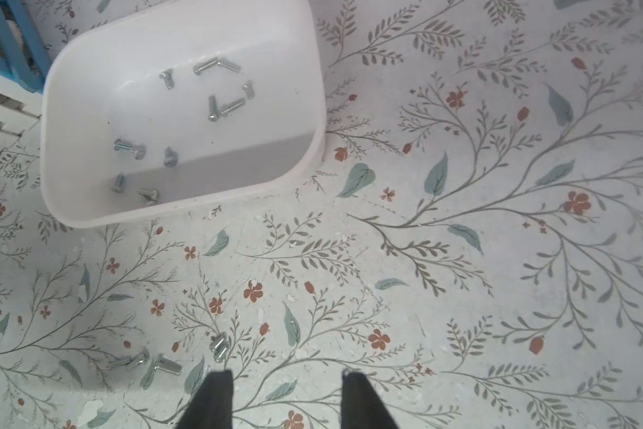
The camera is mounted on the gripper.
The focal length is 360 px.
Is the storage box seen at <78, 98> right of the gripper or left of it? left
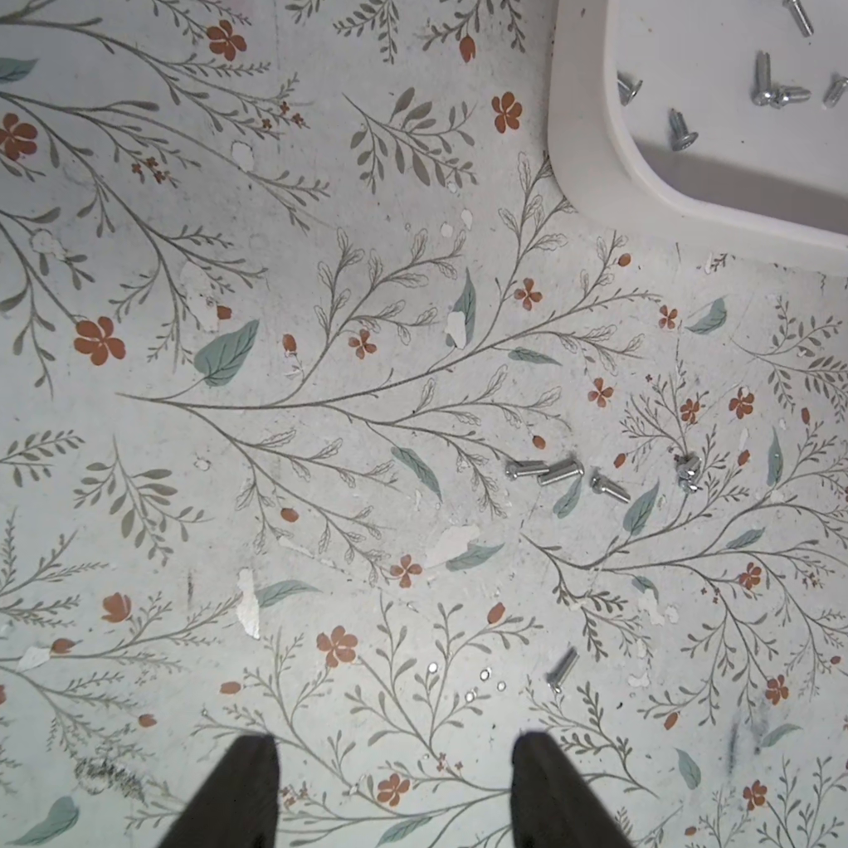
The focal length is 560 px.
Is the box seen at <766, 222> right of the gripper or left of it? right
